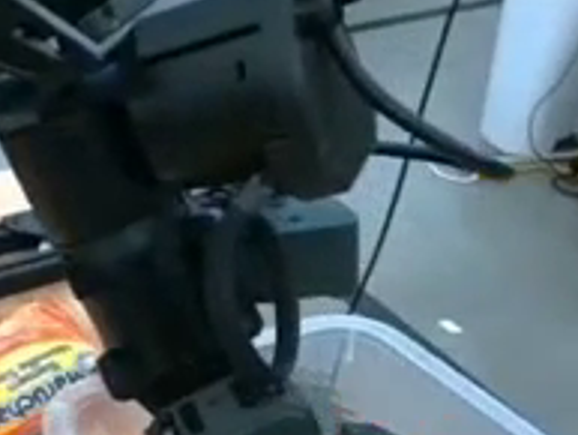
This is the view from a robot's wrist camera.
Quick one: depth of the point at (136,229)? 35.7 cm.
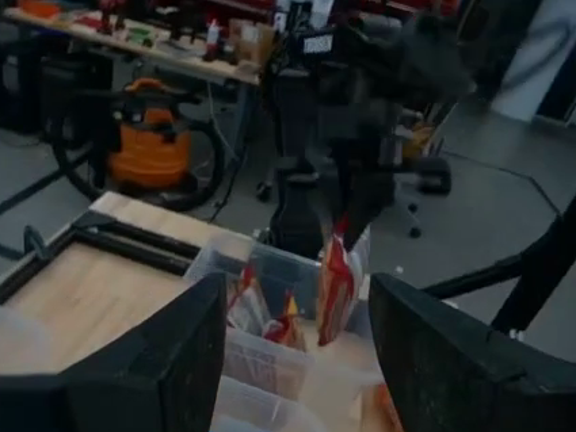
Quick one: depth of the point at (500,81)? 568.2 cm.
